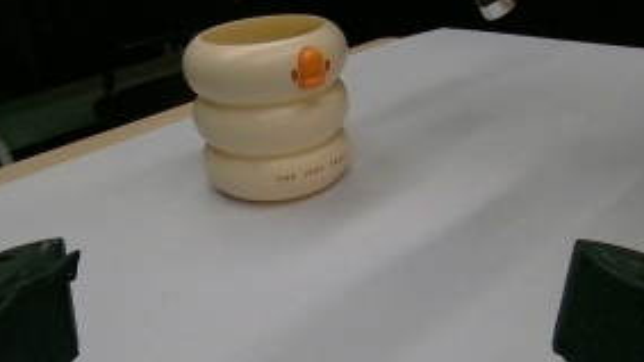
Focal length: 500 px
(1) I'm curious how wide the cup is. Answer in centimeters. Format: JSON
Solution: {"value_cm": 9.6}
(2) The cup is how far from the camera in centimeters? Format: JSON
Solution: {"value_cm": 27.4}
